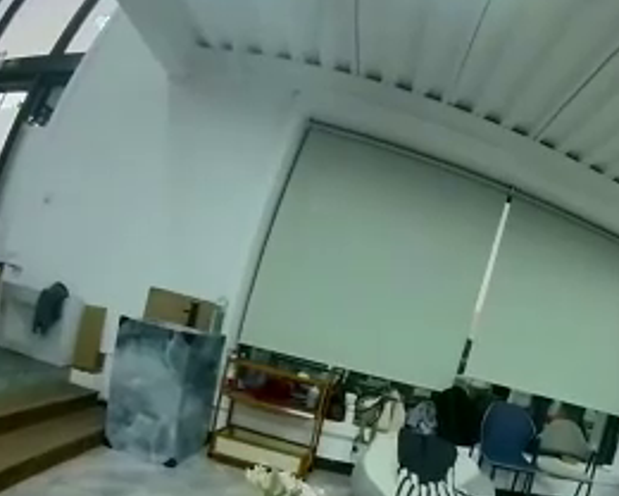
### Find the distance between point 455,456 and the camera. Give it in feet. Tell me briefly.
In this image, the depth of point 455,456 is roughly 6.4 ft.

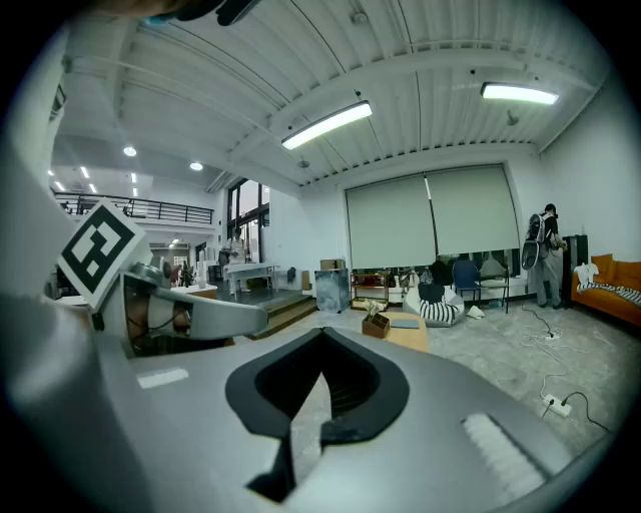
### Find the distance between point 325,202 and the camera. Give it in feet. Tell me briefly.
In this image, the depth of point 325,202 is roughly 10.6 ft.

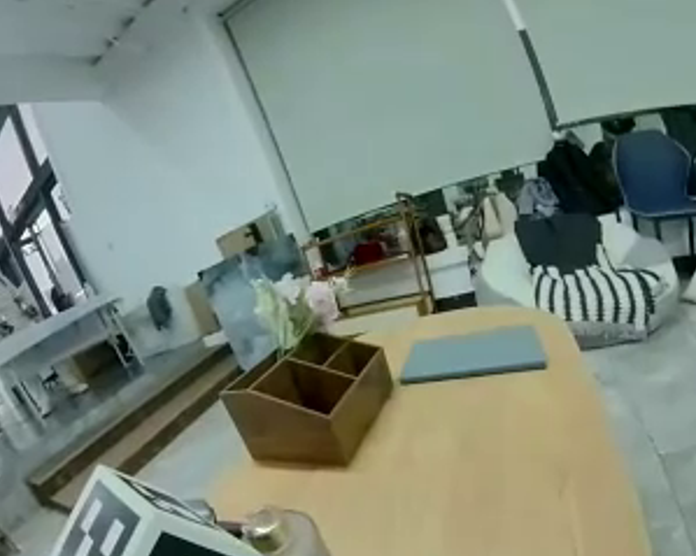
### Find the distance between point 180,229 and the camera. Give it in feet. Tell me briefly.
In this image, the depth of point 180,229 is roughly 8.9 ft.

